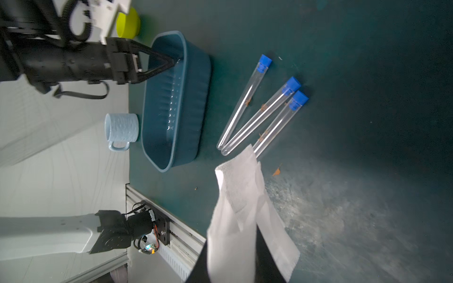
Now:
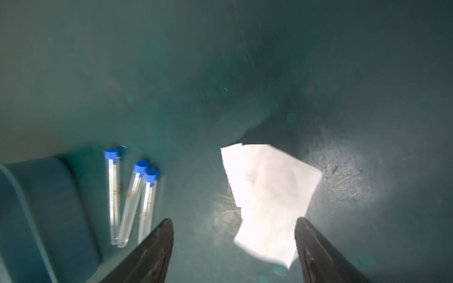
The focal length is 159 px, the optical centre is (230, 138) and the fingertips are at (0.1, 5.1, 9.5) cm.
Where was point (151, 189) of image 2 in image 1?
[291, 113]
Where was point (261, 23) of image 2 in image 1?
out of view
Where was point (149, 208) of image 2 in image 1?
[274, 132]
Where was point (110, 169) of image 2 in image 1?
[256, 76]
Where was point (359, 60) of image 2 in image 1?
out of view
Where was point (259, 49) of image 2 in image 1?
out of view
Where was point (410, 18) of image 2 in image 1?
out of view
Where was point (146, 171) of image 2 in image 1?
[299, 90]
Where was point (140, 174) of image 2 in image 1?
[289, 91]
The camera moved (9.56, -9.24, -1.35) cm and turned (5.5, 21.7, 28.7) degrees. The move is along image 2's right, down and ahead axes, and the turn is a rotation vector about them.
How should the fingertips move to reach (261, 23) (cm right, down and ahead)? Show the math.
In image 1: out of view, so can't triangulate
Depth ≈ 15.8 cm
Right of the camera ≈ 3.0 cm
Down from the camera ≈ -10.6 cm
Offset = (right, down, depth) − fingertips = (3.0, -10.6, 15.8) − (0.1, 5.1, 9.5) = (2.9, -15.7, 6.3) cm
Between the fingers? no
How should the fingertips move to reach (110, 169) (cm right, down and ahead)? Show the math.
In image 1: (256, 76)
Lens distortion: small, but non-square pixels can throw off triangulation
Depth ≈ 25.8 cm
Right of the camera ≈ -19.6 cm
Down from the camera ≈ 4.7 cm
Offset = (right, down, depth) − fingertips = (-19.6, 4.7, 25.8) − (0.1, 5.1, 9.5) = (-19.7, -0.4, 16.3) cm
Between the fingers? no
